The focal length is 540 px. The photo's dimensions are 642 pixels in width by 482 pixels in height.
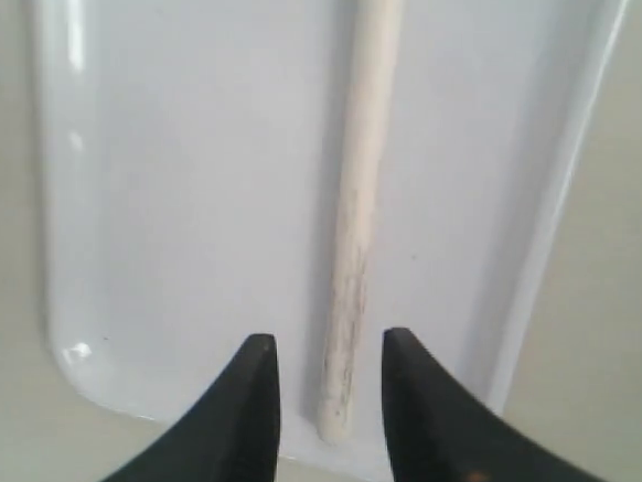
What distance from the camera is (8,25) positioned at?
21.9 centimetres

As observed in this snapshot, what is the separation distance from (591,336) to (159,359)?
186 mm

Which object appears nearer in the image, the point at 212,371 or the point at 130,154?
the point at 130,154

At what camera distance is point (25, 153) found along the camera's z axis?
238 mm

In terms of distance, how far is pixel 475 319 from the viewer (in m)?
0.220

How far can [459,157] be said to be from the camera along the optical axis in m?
0.201

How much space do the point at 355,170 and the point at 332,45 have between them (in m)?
0.047

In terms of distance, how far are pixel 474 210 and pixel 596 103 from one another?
5.5 centimetres

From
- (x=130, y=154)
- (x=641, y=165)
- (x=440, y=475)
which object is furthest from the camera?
(x=130, y=154)

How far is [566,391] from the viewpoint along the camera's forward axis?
0.227 metres

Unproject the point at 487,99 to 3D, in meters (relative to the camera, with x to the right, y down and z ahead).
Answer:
(0.059, -0.050, 0.192)

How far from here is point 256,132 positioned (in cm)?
21.3

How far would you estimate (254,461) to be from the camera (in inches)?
3.48

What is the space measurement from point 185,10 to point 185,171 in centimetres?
6.2

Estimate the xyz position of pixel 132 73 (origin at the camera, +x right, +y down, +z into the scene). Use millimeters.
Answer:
(-74, -66, 214)

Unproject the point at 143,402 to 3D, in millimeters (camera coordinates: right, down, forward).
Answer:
(-83, 76, 261)

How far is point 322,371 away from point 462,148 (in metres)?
0.113

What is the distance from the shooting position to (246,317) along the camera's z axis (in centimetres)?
24.1

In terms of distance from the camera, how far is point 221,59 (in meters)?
0.205

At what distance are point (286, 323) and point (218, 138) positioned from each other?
0.276 feet

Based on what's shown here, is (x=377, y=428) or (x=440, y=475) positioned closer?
(x=440, y=475)

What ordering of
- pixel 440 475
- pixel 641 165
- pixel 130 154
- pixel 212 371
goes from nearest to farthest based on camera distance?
1. pixel 440 475
2. pixel 641 165
3. pixel 130 154
4. pixel 212 371
